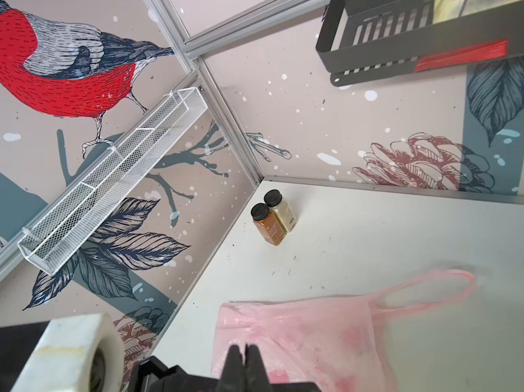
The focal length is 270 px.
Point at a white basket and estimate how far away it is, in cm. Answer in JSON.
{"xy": [55, 237], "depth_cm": 48.6}
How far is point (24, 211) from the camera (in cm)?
50.1
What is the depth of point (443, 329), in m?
0.415
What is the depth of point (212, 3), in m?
0.563
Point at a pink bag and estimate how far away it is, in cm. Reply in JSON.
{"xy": [317, 338], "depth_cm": 48.5}
